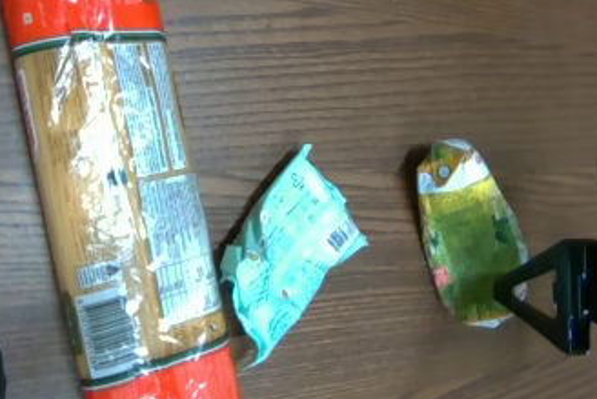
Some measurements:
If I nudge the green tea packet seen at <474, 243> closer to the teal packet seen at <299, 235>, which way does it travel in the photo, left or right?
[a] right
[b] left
[b] left
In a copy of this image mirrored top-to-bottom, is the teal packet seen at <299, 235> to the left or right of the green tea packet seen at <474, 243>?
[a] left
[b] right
[a] left
